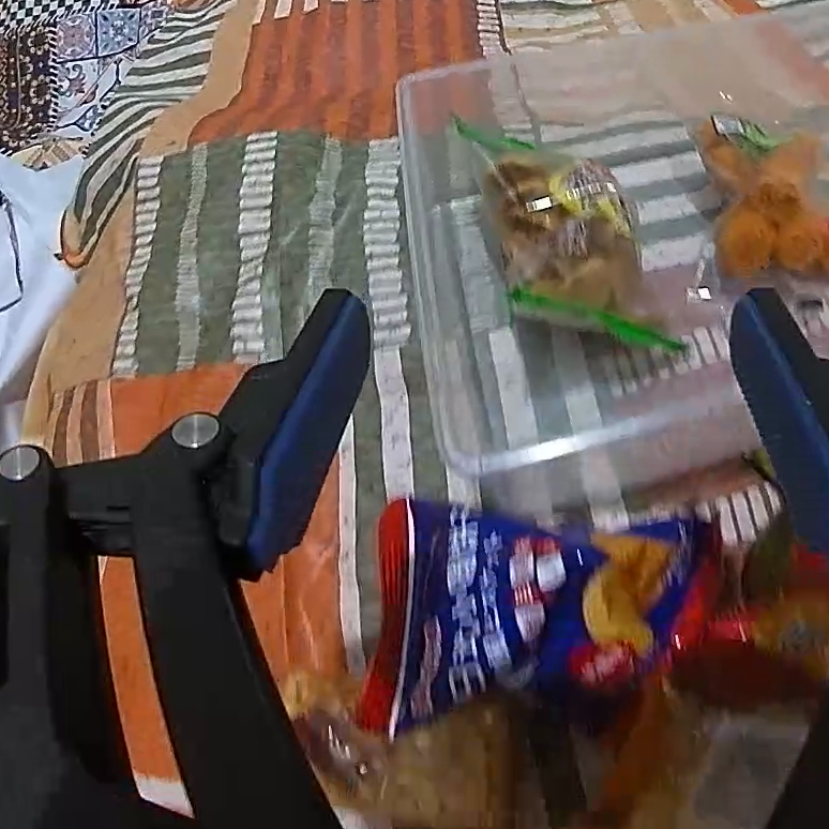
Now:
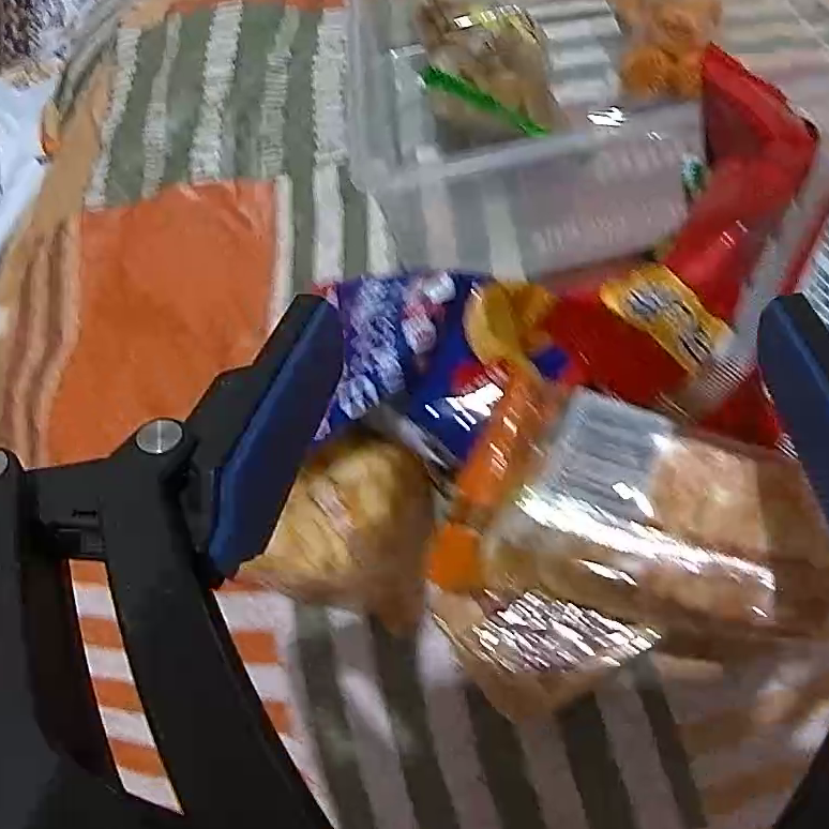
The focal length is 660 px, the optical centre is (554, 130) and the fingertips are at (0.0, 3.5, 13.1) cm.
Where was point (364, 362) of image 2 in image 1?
[472, 645]
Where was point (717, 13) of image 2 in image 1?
[813, 155]
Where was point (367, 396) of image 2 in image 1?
[475, 681]
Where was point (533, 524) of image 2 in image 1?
out of view
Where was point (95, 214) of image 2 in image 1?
[127, 382]
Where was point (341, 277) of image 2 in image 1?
[413, 490]
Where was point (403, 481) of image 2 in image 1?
[507, 765]
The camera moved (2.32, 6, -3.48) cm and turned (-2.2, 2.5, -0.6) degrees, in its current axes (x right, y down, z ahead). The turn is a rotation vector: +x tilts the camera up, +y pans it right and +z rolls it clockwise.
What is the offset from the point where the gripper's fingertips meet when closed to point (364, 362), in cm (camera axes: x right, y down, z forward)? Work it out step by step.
In image 1: (472, 645)
Lens distortion: too large to triangulate
Depth ~ 16.3 cm
Right of the camera ~ -5.0 cm
Down from the camera ~ 6.2 cm
From the fingertips = (right, down, depth) - fingertips = (-5.0, 6.2, 16.3) - (0.0, 3.5, 13.1) = (-5.0, 2.7, 3.2) cm
Would closing now pinch that exact spot? no
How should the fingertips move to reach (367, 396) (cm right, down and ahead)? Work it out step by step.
In image 1: (475, 681)
Lens distortion: too large to triangulate
Depth ~ 15.5 cm
Right of the camera ~ -4.8 cm
Down from the camera ~ 6.8 cm
From the fingertips = (right, down, depth) - fingertips = (-4.8, 6.8, 15.5) - (0.0, 3.5, 13.1) = (-4.8, 3.3, 2.4) cm
Would closing now pinch that exact spot? no
